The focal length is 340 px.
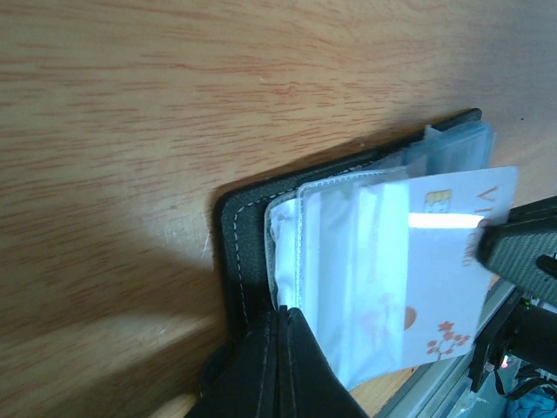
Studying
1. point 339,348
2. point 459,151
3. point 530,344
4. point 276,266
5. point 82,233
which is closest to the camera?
point 82,233

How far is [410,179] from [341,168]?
24 mm

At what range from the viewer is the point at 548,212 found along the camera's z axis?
11.4 centimetres

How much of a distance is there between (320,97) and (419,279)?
7.5 centimetres

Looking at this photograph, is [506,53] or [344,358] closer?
[344,358]

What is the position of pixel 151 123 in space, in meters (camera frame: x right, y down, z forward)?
(-0.023, -0.016, 0.064)

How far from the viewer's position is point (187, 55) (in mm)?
65

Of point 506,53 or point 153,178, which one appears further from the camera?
point 506,53

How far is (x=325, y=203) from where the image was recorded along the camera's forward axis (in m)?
0.096

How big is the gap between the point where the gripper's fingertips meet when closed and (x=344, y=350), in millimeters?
40

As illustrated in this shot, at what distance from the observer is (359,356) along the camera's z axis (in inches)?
5.05

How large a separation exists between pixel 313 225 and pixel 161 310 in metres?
0.044

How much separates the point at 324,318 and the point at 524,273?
0.070 m

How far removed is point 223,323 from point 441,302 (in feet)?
0.283

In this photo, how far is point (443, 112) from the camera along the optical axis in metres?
0.147

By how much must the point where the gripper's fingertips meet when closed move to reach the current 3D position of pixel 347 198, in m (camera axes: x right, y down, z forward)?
(0.021, -0.036, 0.006)

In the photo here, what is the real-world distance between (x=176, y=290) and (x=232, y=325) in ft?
0.069

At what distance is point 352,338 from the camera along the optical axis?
0.123 meters

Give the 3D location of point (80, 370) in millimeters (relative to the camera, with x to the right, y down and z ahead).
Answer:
(-39, 33, 67)

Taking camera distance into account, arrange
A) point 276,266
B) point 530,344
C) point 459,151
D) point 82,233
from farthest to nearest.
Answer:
point 530,344 > point 459,151 > point 276,266 > point 82,233

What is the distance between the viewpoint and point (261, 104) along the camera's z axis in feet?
0.262

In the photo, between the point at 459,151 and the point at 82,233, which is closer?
the point at 82,233

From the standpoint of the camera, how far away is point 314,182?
0.307ft

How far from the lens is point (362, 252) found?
0.111 m

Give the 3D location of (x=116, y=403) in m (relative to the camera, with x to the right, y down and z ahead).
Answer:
(-0.035, 0.044, 0.074)

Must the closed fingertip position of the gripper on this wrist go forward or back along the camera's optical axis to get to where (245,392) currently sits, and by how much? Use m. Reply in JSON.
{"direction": "back", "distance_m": 0.040}

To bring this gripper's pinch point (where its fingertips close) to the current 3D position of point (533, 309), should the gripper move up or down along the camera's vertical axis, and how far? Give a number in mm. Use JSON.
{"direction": "down", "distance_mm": 81}
